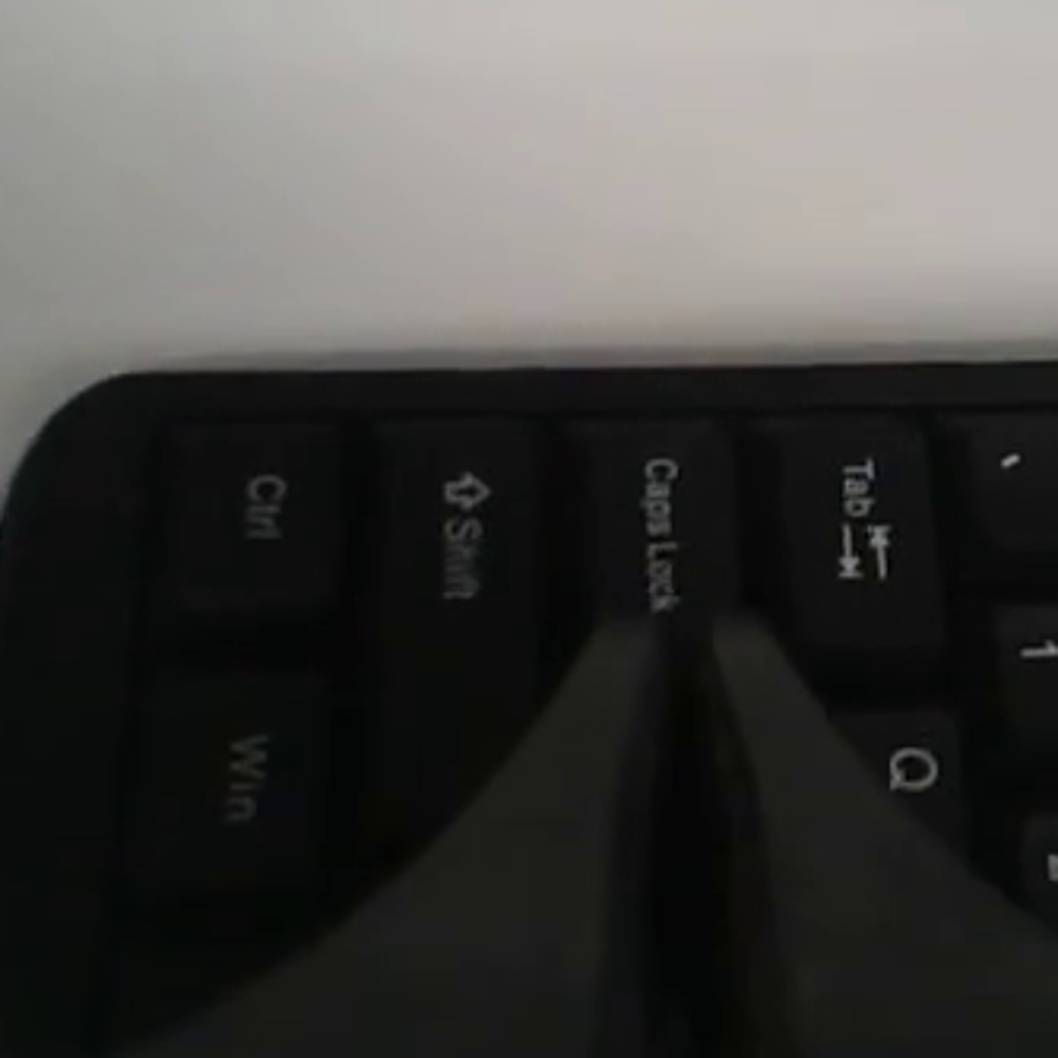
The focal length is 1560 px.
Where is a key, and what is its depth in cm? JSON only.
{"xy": [454, 612], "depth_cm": 14.5}
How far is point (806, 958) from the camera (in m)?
0.069
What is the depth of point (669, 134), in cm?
19.0
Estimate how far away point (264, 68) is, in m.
0.188
